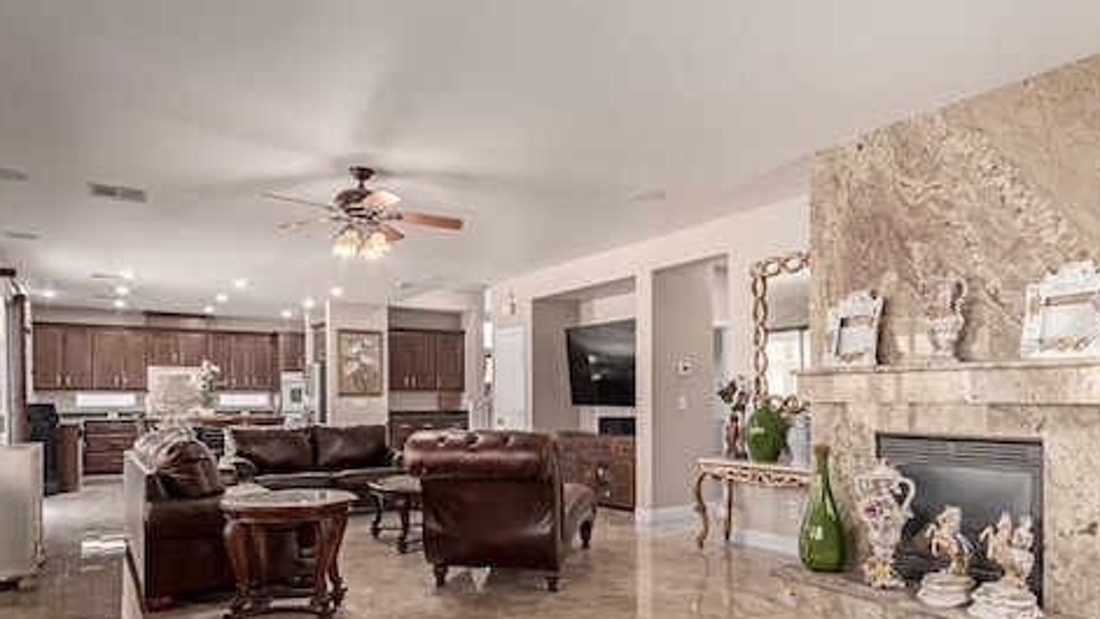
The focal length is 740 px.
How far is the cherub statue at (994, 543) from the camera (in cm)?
346.1
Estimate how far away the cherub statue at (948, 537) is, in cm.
360.9
